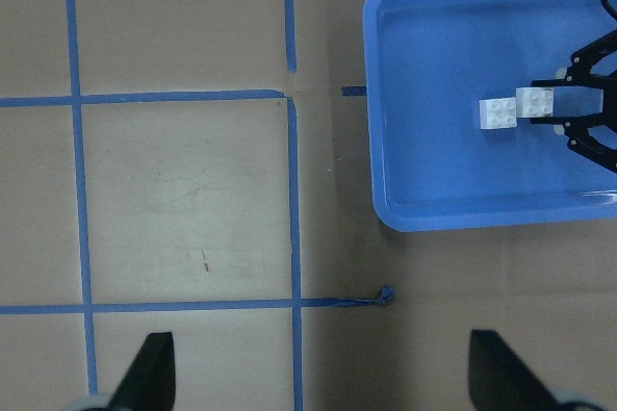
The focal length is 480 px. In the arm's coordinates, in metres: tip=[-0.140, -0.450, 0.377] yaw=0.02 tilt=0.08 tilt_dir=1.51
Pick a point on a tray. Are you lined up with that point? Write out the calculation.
Tray: at (471, 219)
Where the gripper would land: (299, 202)
Gap right in the image ≈ 0.185 m
Gap up in the image ≈ -0.019 m
Image right, in the arm's axes = (cos(yaw), sin(yaw)) = (cos(0.02), sin(0.02)) = (1.000, 0.020)
Image up, in the arm's axes = (-sin(yaw), cos(yaw)) = (-0.020, 1.000)
Move = gap right × image right + gap up × image up = 0.185 × (1.000, 0.020) + (-0.019) × (-0.020, 1.000) = (0.185, -0.015) m
Target = tip + move = (-0.140, -0.450) + (0.185, -0.015) = (0.045, -0.465) m
Length of the move = √(0.185² + (-0.015)²) = 0.186 m
Lined up (within 0.02 m)? 0.186 ≥ 0.02, so no
